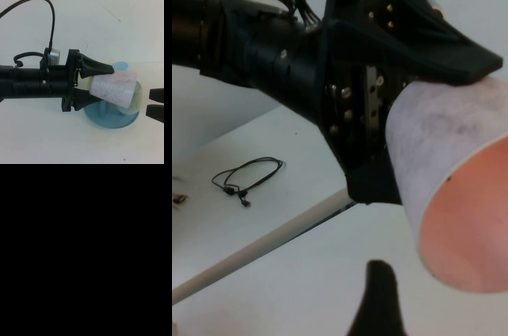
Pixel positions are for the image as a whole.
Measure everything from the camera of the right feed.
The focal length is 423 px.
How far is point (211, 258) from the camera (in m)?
0.64
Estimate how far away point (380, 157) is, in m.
0.25
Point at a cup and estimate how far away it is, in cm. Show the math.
Position in the image: (436, 133)
Edge pixels: (466, 86), (466, 290)
Size in the image = 290 - 86 = 204 px
True size ~ 7.9 cm
Distance from the camera = focal length * true size / size in the image = 423 * 7.9 / 204 = 16.4 cm
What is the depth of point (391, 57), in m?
0.18
